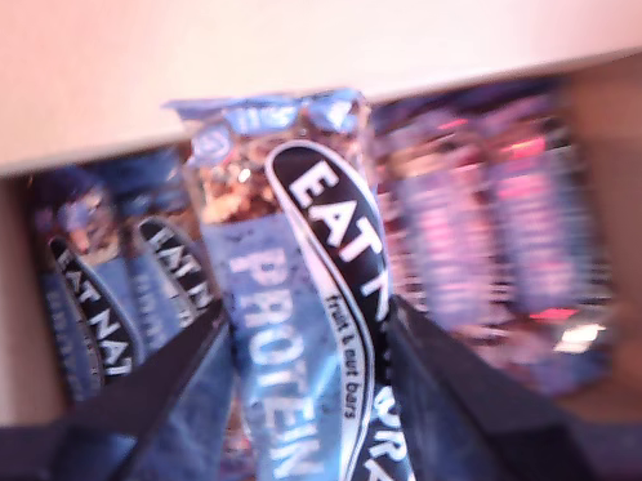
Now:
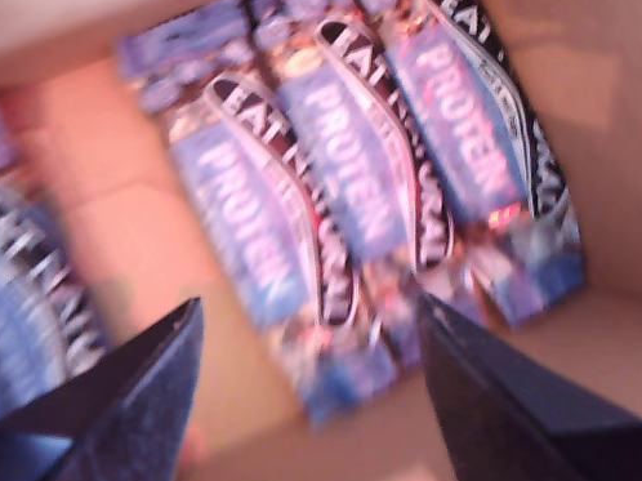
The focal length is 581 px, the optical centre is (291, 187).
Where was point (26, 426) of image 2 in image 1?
on the gripper
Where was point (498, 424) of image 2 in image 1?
on the gripper
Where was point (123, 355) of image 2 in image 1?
on the gripper
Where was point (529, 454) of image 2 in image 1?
on the gripper
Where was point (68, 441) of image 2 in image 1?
on the gripper
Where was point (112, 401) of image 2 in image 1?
on the gripper
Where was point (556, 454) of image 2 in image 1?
on the gripper
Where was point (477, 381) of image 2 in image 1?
on the gripper
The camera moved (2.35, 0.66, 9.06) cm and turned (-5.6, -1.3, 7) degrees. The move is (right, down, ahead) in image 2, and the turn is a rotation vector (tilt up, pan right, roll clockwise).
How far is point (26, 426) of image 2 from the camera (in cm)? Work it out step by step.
Same point in image 1: it moves with the camera, so can't triangulate
Depth by eye ≈ 7.8 cm
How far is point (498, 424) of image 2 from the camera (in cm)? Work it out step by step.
Same point in image 1: it moves with the camera, so can't triangulate
Depth by eye ≈ 9.1 cm
